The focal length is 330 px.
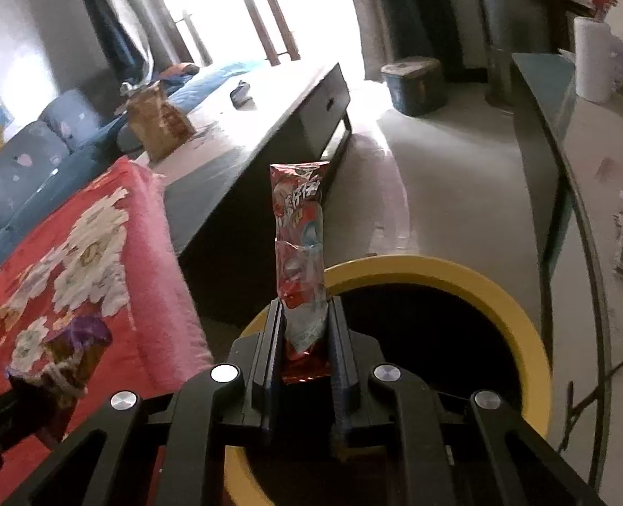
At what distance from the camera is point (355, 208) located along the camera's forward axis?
1.178 m

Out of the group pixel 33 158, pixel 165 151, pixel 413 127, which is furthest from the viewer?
pixel 33 158

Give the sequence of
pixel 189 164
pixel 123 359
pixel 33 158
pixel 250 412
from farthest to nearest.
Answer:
1. pixel 33 158
2. pixel 189 164
3. pixel 123 359
4. pixel 250 412

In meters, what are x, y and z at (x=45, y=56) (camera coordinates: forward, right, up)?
(1.924, -2.556, 1.857)

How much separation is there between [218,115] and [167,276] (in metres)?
0.970

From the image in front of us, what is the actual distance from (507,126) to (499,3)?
23.03 inches

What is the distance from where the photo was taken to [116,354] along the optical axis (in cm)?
24.2

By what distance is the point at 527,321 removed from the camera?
211 millimetres

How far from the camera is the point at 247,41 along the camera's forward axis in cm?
213.8

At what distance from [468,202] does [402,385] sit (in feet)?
3.548

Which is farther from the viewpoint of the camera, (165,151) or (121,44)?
(121,44)

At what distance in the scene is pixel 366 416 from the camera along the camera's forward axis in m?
0.070

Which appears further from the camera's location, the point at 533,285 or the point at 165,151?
the point at 165,151

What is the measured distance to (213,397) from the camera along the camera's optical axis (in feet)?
0.230

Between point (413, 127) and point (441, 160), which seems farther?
point (413, 127)

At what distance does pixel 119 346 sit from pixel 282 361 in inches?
8.85

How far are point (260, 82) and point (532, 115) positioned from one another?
44.48 inches

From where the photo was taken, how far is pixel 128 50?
1.952 metres

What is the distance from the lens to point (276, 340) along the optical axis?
3.72 inches

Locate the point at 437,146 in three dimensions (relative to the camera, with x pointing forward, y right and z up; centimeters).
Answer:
(127.4, 53.9, 44.4)

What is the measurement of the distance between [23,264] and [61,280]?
11.40 inches

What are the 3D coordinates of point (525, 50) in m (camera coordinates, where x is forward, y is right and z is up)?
(1.048, 1.002, 0.908)

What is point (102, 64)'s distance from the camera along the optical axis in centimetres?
247.1
